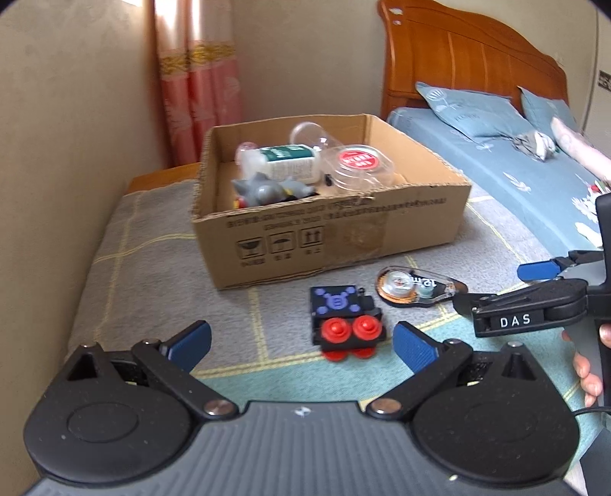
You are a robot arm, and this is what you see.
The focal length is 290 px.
Query: How far is the spot at pixel (260, 310) from me, looking through this camera, in centimetres? Roughly is fine.
Result: about 22 centimeters
Query: Can you tell if the spot at pixel (264, 221) is more than 12 centimeters away from the camera? Write 1 for yes and 0 for no.
Result: 1
Query: At what distance from the camera does the spot at pixel (484, 202) appear, in centimetres? Roughly is fine.
Result: about 35 centimeters
Query: Straight-line distance, the spot at pixel (223, 232) to the spot at pixel (484, 202), in centimetres? Roughly is fine.
Result: about 36 centimeters
Query: distance camera the spot at pixel (223, 232)
(in centimetres) Roughly is fine.
Result: about 19 centimeters
Query: which is deeper the spot at pixel (372, 324) or the spot at pixel (409, 80)
Result: the spot at pixel (409, 80)
